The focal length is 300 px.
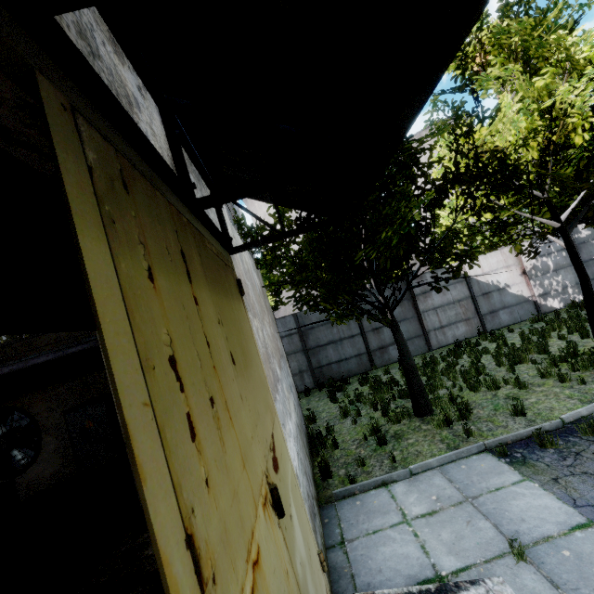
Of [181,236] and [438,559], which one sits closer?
[181,236]

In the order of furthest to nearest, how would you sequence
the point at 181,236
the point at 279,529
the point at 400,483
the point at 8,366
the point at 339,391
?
the point at 339,391 > the point at 8,366 > the point at 400,483 > the point at 279,529 > the point at 181,236

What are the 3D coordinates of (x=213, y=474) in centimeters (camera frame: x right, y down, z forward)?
(-33, 70, 117)

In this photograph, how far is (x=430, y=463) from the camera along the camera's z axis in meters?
5.55

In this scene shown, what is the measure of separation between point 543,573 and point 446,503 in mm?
1448

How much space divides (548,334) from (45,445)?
1719 centimetres

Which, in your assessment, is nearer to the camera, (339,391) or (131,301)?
(131,301)

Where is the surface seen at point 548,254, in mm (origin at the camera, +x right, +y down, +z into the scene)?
(12633, -2125, 14945)

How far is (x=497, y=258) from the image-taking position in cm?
1491

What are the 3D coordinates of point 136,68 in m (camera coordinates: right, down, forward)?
(-1.05, -1.50, 1.95)

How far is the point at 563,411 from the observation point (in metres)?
6.07

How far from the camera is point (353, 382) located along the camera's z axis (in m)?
13.2

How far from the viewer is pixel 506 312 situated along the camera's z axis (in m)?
14.7

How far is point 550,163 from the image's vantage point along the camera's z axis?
7.01 metres

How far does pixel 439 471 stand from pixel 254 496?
5163mm

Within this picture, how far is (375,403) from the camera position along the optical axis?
9.14 meters

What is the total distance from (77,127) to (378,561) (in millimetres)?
5388

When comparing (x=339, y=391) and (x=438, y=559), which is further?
(x=339, y=391)

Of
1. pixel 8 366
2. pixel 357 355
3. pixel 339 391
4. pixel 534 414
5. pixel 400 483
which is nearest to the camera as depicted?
pixel 400 483

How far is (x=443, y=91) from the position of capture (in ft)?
28.1

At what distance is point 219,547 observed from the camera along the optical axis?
1.03m

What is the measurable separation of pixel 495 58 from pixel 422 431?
941 centimetres

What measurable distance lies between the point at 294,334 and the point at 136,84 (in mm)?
12910
